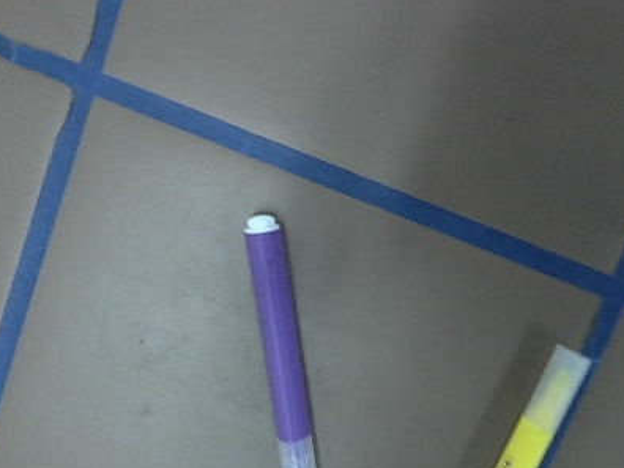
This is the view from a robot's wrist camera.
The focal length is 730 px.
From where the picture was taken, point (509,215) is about 309 millimetres away.
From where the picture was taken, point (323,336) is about 319 millimetres away.
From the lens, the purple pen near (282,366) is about 311 millimetres away.
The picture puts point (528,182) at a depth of 307 millimetres.
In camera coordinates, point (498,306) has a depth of 314 millimetres.
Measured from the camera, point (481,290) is 314 millimetres away.
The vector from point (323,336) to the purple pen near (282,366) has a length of 23 millimetres.
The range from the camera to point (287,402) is 313 millimetres.
